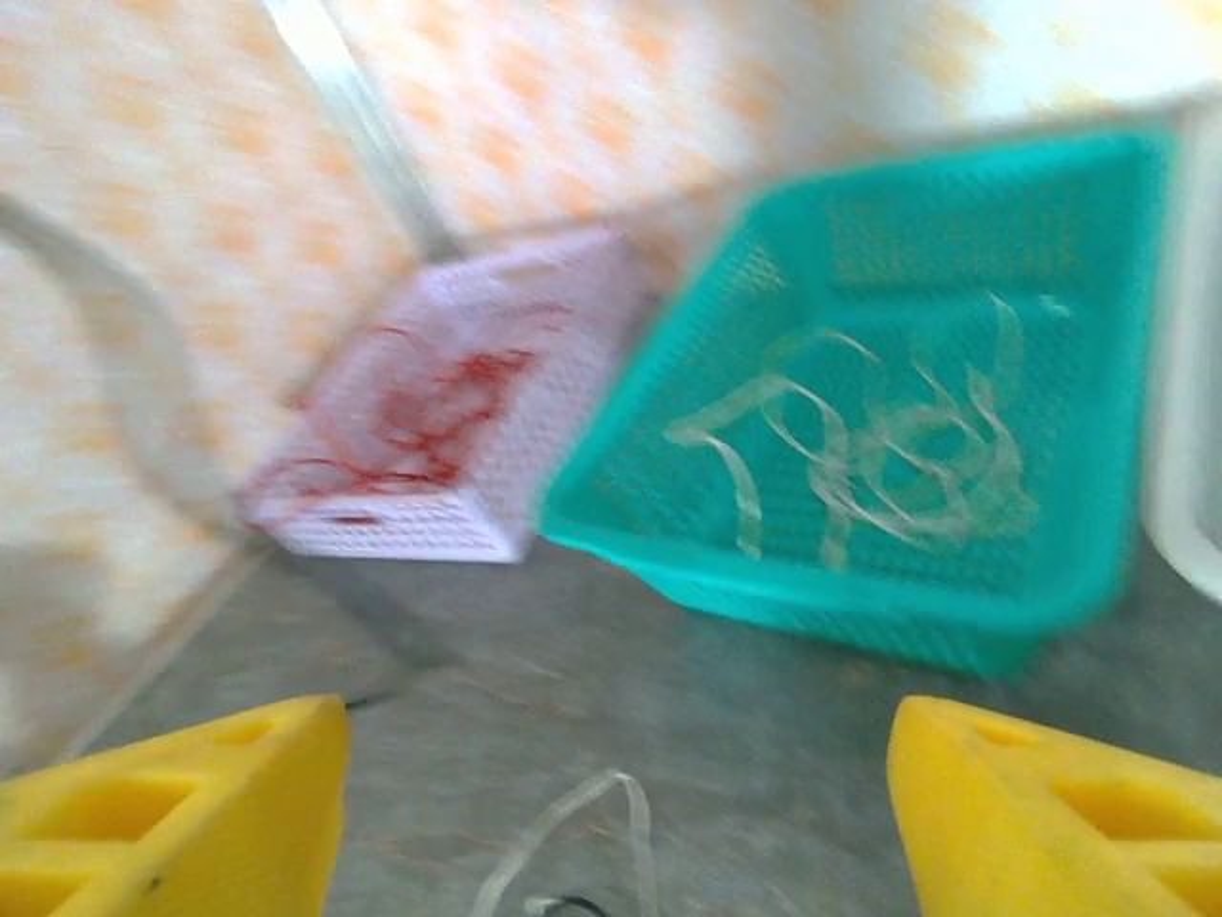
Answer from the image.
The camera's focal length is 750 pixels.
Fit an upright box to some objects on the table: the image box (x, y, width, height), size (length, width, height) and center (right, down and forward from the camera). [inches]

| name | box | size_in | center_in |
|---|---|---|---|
| teal plastic basket | [542, 132, 630, 542] | [13.7, 10.0, 4.1] | [6.0, -1.4, 16.7] |

